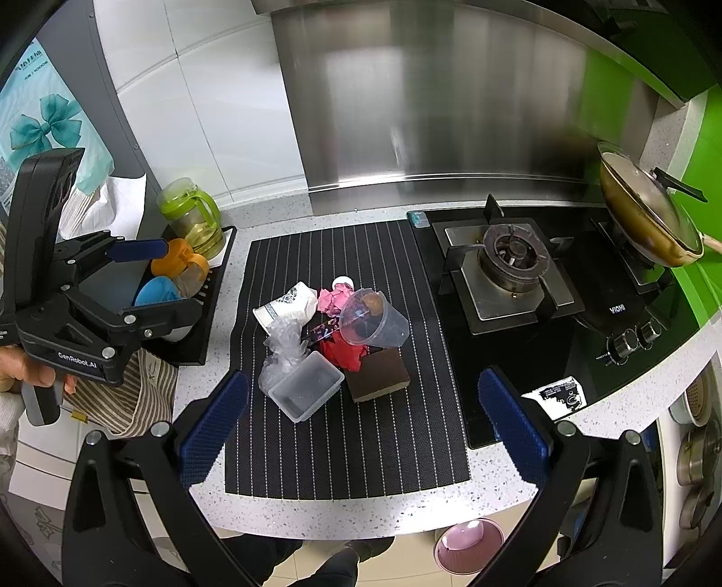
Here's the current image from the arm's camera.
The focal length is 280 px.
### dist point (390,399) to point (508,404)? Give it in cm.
Roughly 26.3 cm.

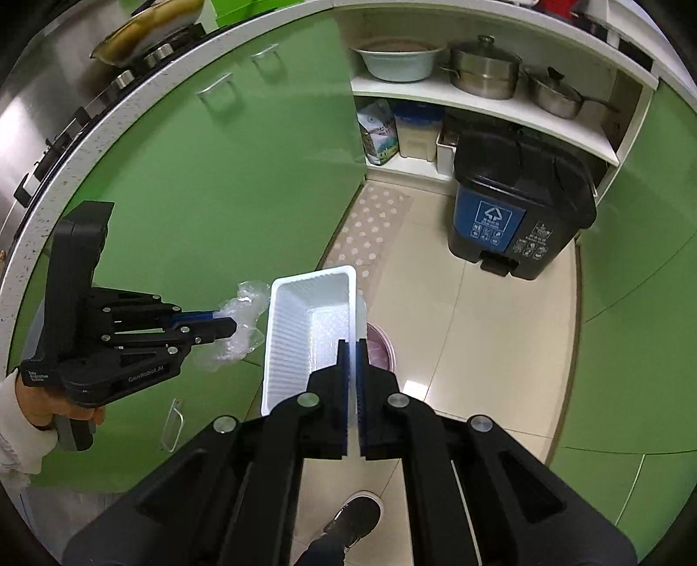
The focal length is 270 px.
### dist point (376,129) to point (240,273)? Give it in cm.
Roughly 71.4 cm.

